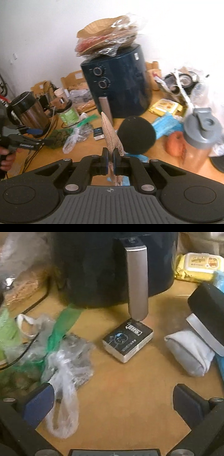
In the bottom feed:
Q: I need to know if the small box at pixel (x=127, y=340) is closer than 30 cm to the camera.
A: No
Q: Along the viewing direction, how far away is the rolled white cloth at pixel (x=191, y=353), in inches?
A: About 12.5 in.
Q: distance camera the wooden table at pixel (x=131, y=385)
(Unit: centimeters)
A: I'd estimate 33.4 cm.
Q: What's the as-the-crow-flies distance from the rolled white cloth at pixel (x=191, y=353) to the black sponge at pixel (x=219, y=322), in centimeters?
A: Roughly 6.0 cm in a straight line.
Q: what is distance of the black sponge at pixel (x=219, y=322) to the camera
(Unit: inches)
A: It's about 11.9 in away.
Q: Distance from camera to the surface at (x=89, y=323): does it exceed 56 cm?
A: No
